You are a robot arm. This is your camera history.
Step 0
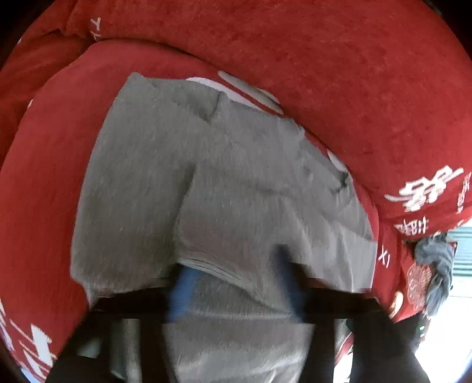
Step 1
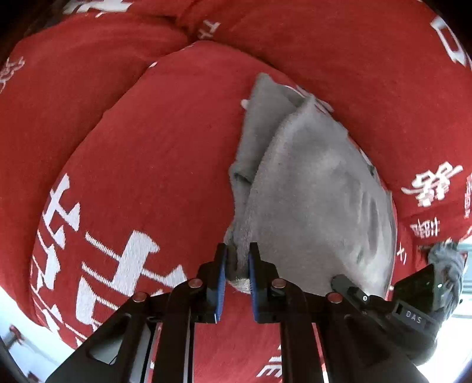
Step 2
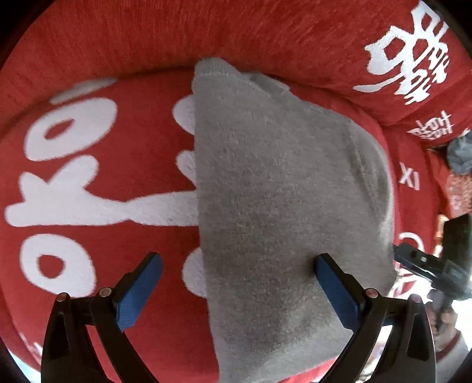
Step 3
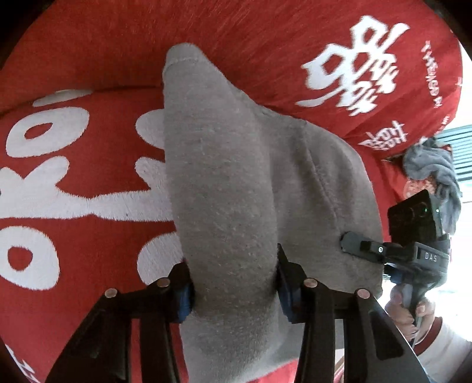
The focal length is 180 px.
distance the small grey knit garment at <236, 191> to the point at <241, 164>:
1.5 cm
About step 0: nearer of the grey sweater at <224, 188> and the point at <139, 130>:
The point at <139, 130>
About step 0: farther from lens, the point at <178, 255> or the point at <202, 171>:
The point at <202, 171>
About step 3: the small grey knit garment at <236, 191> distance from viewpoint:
8.6 cm
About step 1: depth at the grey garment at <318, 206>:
20.2 cm
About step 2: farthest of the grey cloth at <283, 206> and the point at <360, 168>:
The point at <360, 168>
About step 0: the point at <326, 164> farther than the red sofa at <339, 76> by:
12.9 cm
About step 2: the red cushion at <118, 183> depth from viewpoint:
12.6 cm
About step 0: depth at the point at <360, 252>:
26.6 cm
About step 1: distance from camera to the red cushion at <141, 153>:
15.5 cm
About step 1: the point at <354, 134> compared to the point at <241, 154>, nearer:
The point at <241, 154>
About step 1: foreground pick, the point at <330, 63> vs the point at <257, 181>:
The point at <257, 181>
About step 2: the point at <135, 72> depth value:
13.1 cm
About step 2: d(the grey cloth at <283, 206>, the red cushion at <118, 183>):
12.8 cm
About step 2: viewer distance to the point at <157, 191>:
13.4 cm
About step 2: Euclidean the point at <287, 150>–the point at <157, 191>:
10.4 cm
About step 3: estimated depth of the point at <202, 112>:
9.2 cm
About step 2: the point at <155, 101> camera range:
14.2 cm
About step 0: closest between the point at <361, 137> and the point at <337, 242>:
The point at <361, 137>
